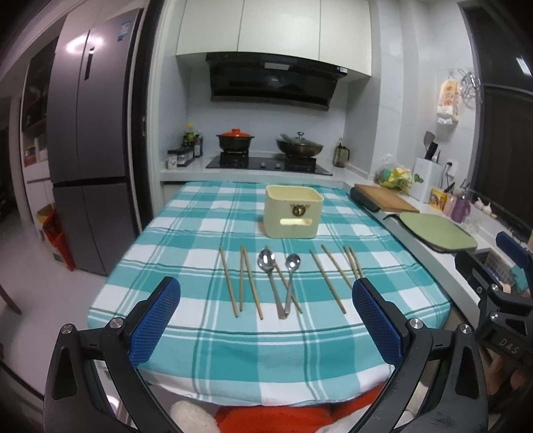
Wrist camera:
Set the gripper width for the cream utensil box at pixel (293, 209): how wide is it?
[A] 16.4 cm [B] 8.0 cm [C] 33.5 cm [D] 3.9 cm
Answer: A
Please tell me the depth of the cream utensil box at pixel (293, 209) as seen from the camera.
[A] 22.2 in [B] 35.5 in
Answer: A
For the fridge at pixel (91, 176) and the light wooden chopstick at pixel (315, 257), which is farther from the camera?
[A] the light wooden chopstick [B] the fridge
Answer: B
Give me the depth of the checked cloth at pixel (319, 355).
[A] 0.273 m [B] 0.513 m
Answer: A
